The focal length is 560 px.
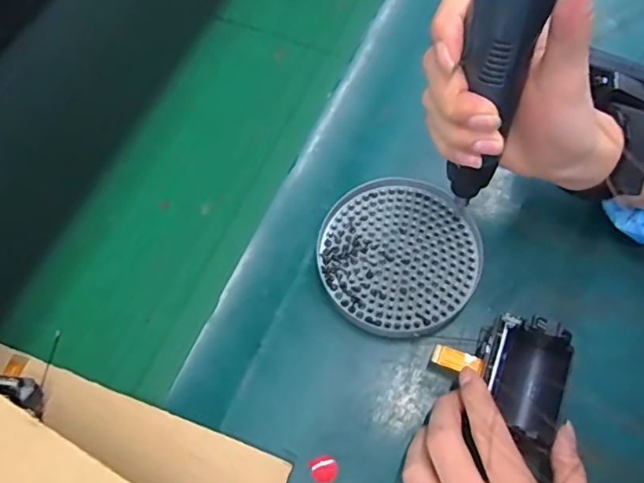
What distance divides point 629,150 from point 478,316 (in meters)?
0.145

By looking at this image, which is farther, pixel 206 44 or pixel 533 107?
pixel 206 44

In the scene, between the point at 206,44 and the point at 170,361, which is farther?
the point at 206,44

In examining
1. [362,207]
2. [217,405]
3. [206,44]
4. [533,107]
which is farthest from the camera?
[206,44]

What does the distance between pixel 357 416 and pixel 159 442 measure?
0.409 feet

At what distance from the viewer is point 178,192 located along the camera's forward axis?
0.455 metres

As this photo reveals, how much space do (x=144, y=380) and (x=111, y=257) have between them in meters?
0.104

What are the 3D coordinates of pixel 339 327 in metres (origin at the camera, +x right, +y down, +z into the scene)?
(0.013, 0.060, 0.386)

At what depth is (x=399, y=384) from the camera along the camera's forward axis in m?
0.367

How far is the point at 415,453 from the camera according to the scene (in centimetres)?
31.5

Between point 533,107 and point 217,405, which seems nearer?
point 533,107

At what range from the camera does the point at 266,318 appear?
38.7cm

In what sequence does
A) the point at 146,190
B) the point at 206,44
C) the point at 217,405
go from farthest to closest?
the point at 206,44 > the point at 146,190 > the point at 217,405

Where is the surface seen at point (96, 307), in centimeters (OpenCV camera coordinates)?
(-16.2, 4.8, 42.0)

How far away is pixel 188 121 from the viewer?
0.471 meters

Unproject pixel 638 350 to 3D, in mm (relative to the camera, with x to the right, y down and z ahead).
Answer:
(221, 76, 366)

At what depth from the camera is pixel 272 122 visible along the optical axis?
469 mm

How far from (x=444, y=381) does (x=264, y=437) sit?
0.403 feet

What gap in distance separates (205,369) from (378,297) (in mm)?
124

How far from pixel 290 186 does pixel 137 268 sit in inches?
5.11

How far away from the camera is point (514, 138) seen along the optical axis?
12.57 inches

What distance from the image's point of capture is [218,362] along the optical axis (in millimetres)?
375

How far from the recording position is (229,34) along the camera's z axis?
508mm
